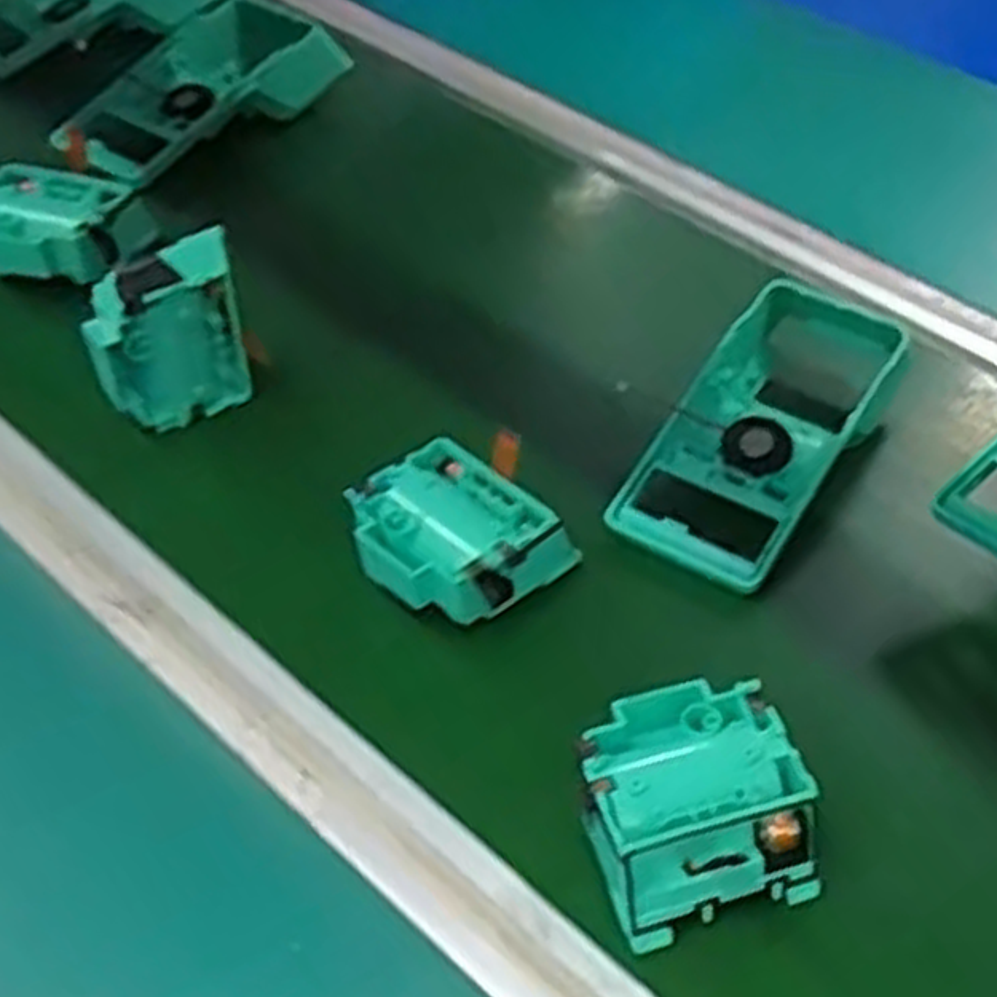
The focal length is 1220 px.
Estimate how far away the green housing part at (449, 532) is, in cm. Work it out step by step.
Edges: (375, 585), (531, 494)
True span ≈ 7.8 cm
Span in the image = √((531 - 375)² + (585 - 494)²) = 181 px
Depth = focal length · true span / span in the image = 1220 · 7.8 / 181 = 52.6 cm
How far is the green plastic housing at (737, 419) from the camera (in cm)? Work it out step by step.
Edges: (849, 305), (673, 565)
True span ≈ 15.5 cm
Span in the image = √((849 - 673)² + (565 - 305)²) = 314 px
Depth = focal length · true span / span in the image = 1220 · 15.5 / 314 = 60.2 cm
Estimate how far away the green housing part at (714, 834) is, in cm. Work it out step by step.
Edges: (636, 694), (710, 923)
True span ≈ 8.8 cm
Span in the image = √((710 - 636)² + (923 - 694)²) = 241 px
Depth = focal length · true span / span in the image = 1220 · 8.8 / 241 = 44.5 cm
